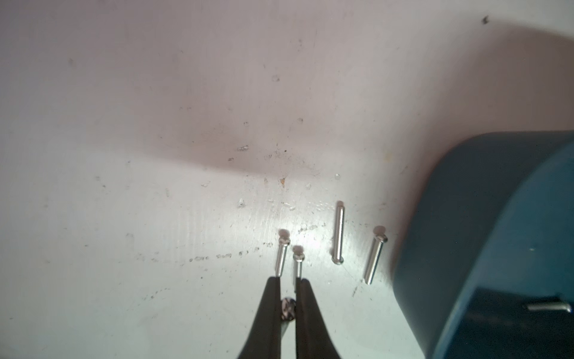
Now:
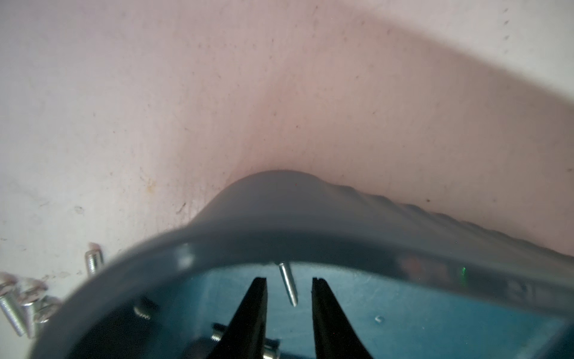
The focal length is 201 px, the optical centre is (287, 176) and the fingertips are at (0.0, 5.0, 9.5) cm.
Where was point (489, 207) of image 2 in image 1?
out of view
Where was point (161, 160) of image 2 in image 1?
[398, 137]
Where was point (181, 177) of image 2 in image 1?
[408, 148]
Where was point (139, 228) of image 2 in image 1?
[372, 187]
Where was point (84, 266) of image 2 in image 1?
[331, 219]
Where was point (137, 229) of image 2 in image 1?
[371, 188]
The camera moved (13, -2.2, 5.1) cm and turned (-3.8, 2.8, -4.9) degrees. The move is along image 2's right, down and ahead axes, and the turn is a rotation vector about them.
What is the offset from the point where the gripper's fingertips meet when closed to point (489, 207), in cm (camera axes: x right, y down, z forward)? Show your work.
In image 1: out of view, so can't triangulate
Estimated depth ≈ 10.4 cm
Right of the camera = (x - centre x) · depth / focal length = (489 - 287) · 10.4 / 201 = 10.5 cm
Down from the camera = (y - centre y) · depth / focal length = (207 - 176) · 10.4 / 201 = 1.6 cm
Offset = (right, down, depth) - fingertips = (10.5, 1.6, 10.4) - (0.0, 5.0, 9.5) = (10.5, -3.4, 0.9) cm
Would closing now pinch that exact spot? no
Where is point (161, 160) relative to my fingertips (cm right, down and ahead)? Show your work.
In image 1: (398, 137)
Lens distortion: small
With the camera's turn undone = (398, 137) rotated by (3.8, -2.8, 4.9) degrees = (390, 133)
Disparity in x = 390 - 161 = 229 px
Pixels from centre = 390 - 287 = 103 px
Depth = (focal length · move right - pixels from centre · move ahead) / disparity = (201 · 13 - 103 · 5.1) / 229 = (2613 - 525.3) / 229 = 2087.7 / 229 = 9.1 cm
Right of the camera = (x - centre x) · depth / focal length = (161 - 287) · 9.1 / 201 = -5.7 cm
Down from the camera = (y - centre y) · depth / focal length = (160 - 176) · 9.1 / 201 = -0.7 cm
Offset = (right, down, depth) - fingertips = (-5.7, -0.7, 9.1) - (0.0, 5.0, 9.5) = (-5.7, -5.7, -0.4) cm
Would closing now pinch that exact spot? no
